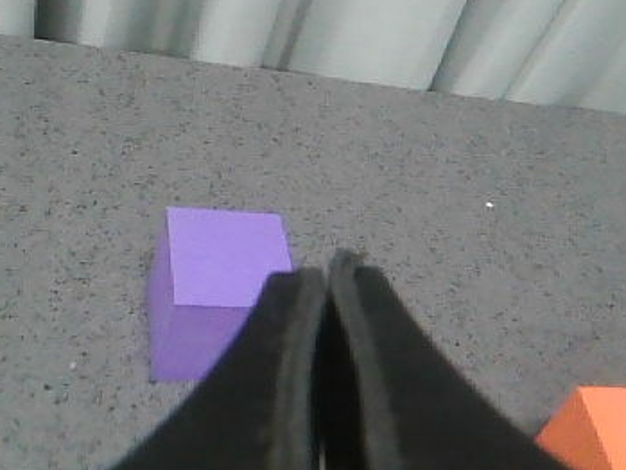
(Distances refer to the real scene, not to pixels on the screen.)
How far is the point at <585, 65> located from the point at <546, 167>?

11.4 cm

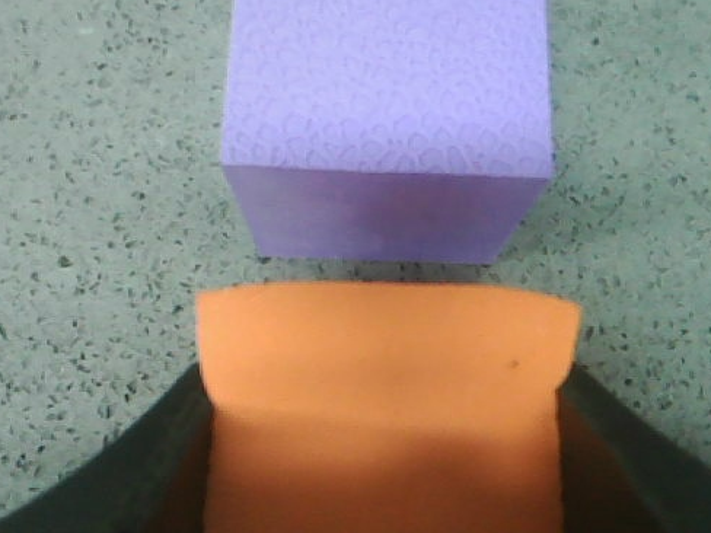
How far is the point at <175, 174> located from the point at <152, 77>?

3.0 cm

